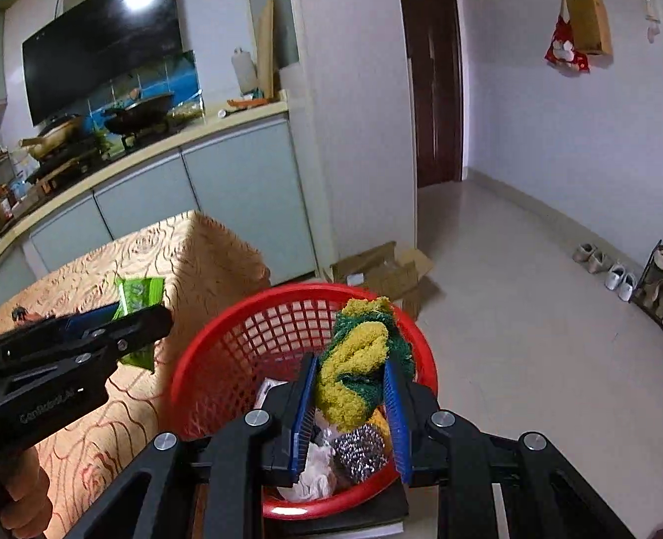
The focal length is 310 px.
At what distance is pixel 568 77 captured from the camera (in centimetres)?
98.8

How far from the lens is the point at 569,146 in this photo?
3.922 ft

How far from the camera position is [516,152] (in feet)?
5.21

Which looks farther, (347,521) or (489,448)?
(347,521)

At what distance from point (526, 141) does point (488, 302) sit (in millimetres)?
1149

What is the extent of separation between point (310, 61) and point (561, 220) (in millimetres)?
1634

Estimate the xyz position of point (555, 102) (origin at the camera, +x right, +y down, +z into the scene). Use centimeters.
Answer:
(120.5, -95.5, 114.5)

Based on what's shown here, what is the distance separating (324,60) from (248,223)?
25.71 inches

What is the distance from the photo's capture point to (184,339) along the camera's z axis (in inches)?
11.29

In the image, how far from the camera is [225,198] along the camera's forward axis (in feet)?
3.37

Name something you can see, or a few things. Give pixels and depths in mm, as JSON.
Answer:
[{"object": "fuzzy yellow-and-green cloth", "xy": [358, 373], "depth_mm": 106}, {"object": "steel wool scourer", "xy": [359, 450], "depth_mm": 234}]

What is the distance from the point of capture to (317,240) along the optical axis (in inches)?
46.73

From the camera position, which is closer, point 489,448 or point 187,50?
point 489,448

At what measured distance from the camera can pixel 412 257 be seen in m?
1.01

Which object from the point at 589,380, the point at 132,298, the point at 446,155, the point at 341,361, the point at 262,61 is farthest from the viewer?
the point at 446,155

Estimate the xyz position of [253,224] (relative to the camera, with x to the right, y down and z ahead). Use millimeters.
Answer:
(-298, -172, 1124)

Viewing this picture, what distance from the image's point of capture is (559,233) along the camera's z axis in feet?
4.62

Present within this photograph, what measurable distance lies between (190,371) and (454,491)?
236 mm
